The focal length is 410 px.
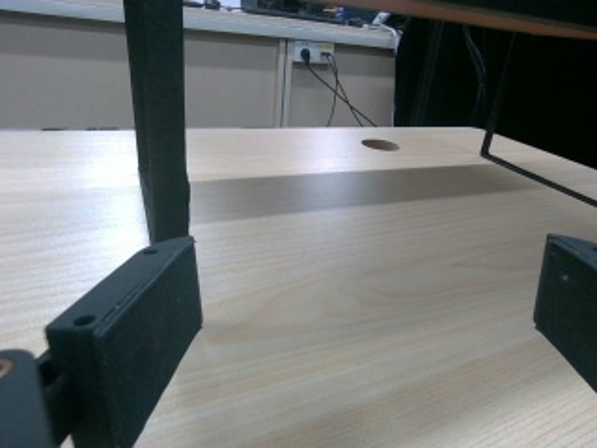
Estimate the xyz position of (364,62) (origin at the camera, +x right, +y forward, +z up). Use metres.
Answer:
(0.240, 1.439, 0.580)

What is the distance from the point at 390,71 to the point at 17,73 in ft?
3.959

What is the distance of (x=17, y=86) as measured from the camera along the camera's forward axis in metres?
1.306

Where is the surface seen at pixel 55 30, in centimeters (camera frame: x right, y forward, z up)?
(-72.1, 126.8, 57.6)

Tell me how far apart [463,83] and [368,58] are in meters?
0.381

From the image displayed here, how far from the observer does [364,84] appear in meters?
1.476

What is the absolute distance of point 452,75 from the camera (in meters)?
1.223

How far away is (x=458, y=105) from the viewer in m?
1.242

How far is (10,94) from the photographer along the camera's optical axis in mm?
1309

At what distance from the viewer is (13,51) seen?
1.267m

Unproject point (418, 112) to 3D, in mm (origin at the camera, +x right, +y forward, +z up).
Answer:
(391, 1281, 360)

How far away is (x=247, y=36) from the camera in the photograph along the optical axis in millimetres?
1282

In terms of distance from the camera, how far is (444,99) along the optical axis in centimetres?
126.4

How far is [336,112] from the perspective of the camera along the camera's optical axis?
149.4 centimetres
